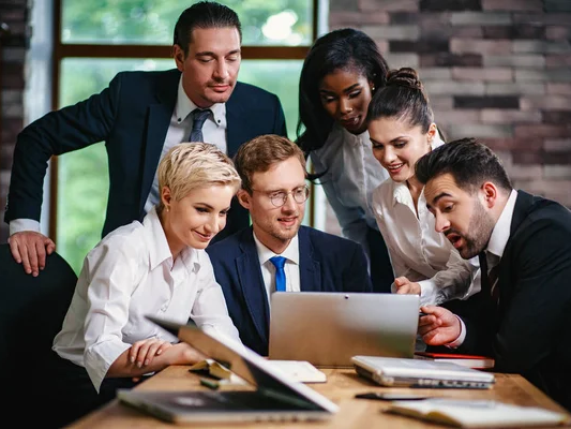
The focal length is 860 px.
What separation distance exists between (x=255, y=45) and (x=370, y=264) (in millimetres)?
2114

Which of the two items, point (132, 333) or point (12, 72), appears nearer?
point (132, 333)

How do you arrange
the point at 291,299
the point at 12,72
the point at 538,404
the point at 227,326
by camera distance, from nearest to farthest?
the point at 538,404 → the point at 291,299 → the point at 227,326 → the point at 12,72

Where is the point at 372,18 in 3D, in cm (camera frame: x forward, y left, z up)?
(457, -46, 104)

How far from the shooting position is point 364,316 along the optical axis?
1.93 metres

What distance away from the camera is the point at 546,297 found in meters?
2.01

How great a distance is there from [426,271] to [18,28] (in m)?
2.91

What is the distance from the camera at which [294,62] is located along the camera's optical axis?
4.89m

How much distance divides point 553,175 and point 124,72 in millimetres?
2590

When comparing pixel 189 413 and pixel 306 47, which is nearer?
pixel 189 413

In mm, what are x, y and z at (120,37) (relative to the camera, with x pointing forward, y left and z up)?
(4960, 954, 1025)

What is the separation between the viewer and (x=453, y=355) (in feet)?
6.71

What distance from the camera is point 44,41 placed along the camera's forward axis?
16.0 ft

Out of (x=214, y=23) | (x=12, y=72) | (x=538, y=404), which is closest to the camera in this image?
(x=538, y=404)

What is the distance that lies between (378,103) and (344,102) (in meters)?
0.21

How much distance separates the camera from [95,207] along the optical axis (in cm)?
503

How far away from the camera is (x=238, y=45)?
279 cm

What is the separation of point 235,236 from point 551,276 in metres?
0.97

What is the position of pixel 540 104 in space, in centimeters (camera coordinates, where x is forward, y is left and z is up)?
(461, -137, 59)

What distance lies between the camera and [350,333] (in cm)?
194

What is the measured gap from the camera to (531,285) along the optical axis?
201 centimetres

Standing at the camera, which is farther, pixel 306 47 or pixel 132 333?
pixel 306 47

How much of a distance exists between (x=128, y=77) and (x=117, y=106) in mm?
110
